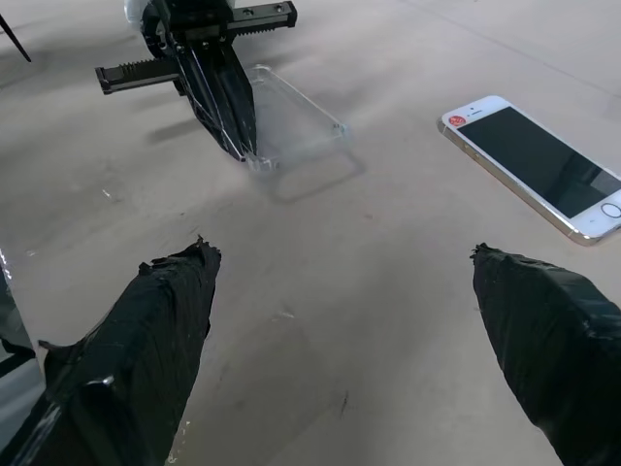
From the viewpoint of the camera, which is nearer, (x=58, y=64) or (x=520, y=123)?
(x=520, y=123)

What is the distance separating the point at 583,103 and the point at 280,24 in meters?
0.21

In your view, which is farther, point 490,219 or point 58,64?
point 58,64

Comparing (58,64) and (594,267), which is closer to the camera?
(594,267)

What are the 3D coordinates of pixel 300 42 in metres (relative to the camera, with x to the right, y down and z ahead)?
(-0.004, -0.157, 0.315)

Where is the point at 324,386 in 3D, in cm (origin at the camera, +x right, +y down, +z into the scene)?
(0.7, 6.1, 15.1)

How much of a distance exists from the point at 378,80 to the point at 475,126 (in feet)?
0.26

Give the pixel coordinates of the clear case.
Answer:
(292,116)

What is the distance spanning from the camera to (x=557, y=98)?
0.27 m

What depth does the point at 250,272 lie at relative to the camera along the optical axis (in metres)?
0.18

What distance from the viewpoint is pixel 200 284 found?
0.292 ft

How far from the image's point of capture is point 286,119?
24.6 centimetres

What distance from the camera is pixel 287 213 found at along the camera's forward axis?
20.6 centimetres

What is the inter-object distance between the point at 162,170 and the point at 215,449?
0.16 metres

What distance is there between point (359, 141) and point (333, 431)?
0.17 m

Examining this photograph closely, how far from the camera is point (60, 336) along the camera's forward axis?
167 mm

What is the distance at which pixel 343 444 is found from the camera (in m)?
0.14

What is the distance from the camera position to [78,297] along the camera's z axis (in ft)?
0.59
